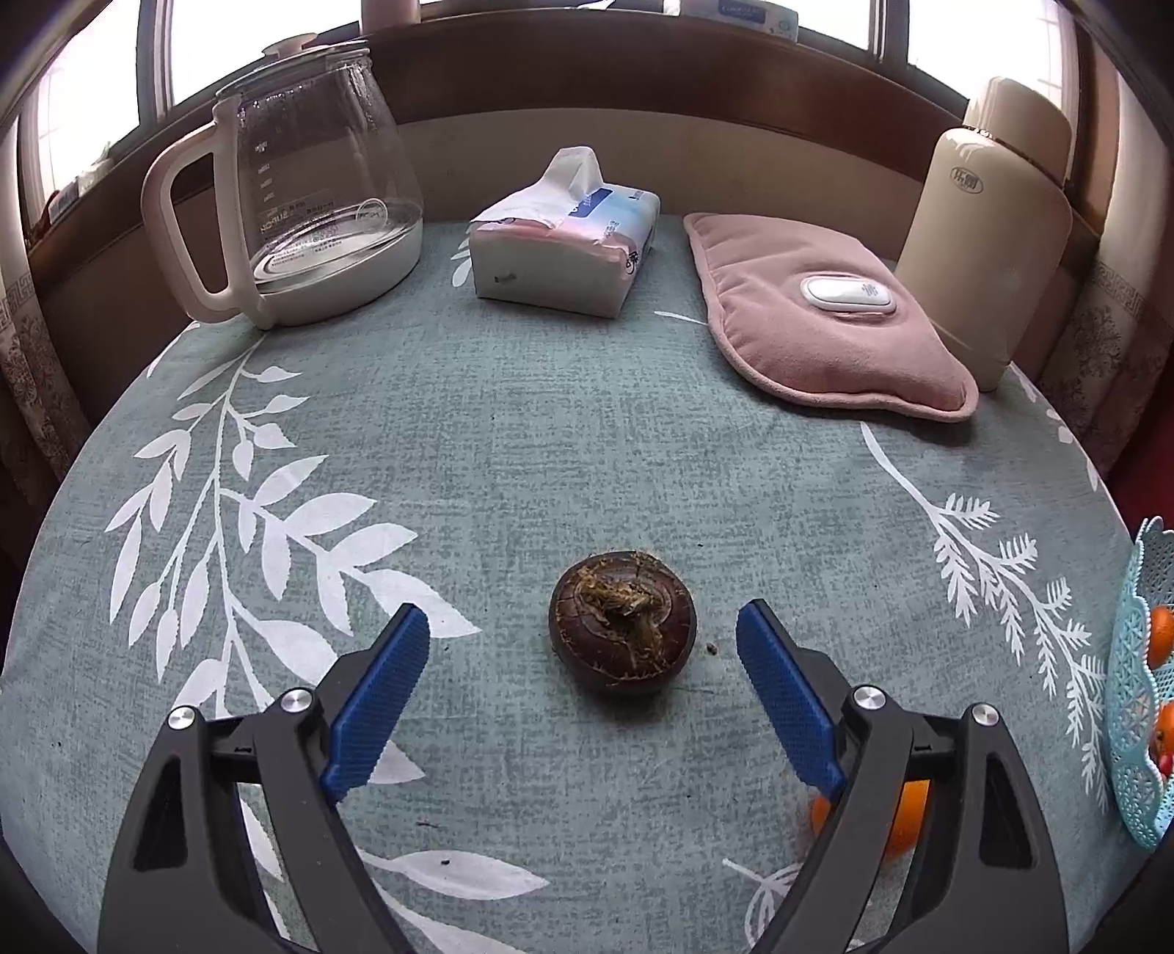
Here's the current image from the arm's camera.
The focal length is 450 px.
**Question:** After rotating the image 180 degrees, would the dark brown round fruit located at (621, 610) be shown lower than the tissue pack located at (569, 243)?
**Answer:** no

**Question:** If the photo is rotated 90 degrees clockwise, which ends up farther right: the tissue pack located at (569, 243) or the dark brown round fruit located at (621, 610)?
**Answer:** the tissue pack

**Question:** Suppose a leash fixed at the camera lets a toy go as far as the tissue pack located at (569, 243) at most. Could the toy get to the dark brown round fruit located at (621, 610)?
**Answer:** yes

